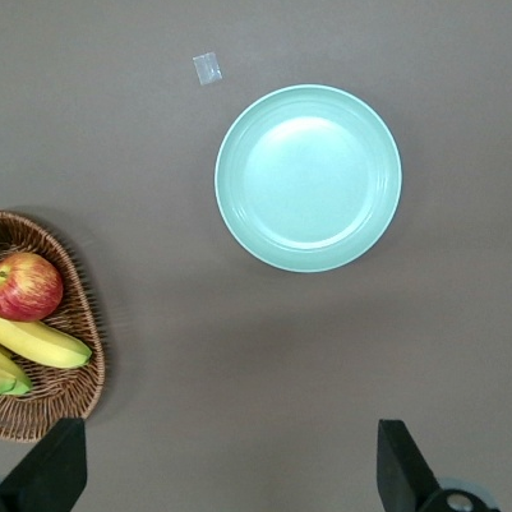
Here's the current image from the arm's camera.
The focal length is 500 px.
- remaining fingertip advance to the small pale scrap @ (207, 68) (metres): 0.38
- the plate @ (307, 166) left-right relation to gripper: right
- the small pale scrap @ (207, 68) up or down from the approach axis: up
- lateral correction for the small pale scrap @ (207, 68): left
